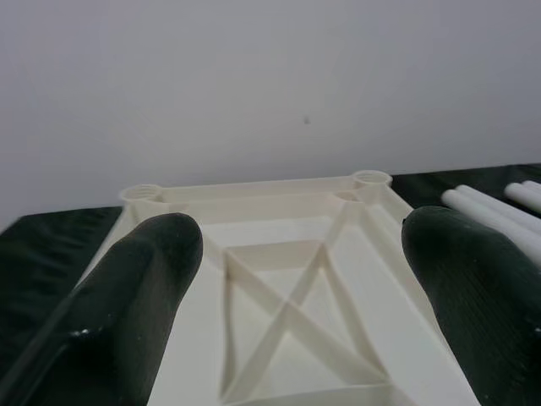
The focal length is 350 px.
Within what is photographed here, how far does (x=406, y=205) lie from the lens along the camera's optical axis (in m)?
0.40

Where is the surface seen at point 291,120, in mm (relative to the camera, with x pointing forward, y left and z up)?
(505, -27, 119)

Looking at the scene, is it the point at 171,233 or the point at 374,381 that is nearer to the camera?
the point at 171,233

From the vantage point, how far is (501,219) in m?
0.39

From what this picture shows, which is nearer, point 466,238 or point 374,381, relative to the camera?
point 466,238

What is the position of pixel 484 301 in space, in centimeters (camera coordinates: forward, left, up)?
(6.7, -4.1, -1.9)

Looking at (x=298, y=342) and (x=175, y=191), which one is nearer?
(x=298, y=342)

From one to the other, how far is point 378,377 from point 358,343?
0.03 metres

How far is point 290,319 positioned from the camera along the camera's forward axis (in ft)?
0.89

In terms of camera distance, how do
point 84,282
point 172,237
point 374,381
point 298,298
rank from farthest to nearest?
point 298,298
point 374,381
point 172,237
point 84,282

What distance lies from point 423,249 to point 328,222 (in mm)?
312

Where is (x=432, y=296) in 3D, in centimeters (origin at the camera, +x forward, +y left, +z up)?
(8.7, -4.1, -2.4)

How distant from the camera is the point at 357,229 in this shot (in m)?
0.40

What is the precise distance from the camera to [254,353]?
0.24m

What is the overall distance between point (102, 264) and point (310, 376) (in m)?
0.20

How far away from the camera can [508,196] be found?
1.576ft

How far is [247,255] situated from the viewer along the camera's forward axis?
1.126 ft

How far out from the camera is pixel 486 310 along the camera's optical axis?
6.6 centimetres

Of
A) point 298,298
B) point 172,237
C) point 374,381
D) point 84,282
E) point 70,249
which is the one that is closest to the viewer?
point 84,282

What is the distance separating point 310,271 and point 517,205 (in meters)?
0.33

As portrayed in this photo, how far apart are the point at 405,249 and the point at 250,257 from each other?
0.826 feet

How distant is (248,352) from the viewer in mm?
241

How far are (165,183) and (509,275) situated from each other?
48.1 centimetres
